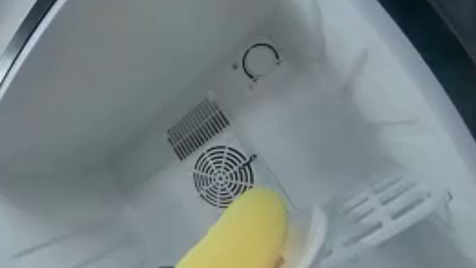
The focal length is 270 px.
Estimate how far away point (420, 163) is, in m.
0.15
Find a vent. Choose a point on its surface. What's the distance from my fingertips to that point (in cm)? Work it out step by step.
Where the fingertips would meet: pixel (224, 267), depth ~ 10.7 cm
Vent: pixel (205, 119), depth ~ 35.4 cm
Ahead = object depth - fingertip depth = 35.4 - 10.7 = 24.7 cm
Right of the fingertips ~ -4.1 cm
Down from the fingertips ~ -7.7 cm
Straight-line distance = sqrt(ahead**2 + right**2 + down**2) = sqrt(24.7**2 + (-4.1)**2 + (-7.7)**2) = 26.2 cm
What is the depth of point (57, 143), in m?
0.29
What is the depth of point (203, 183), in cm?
35.8
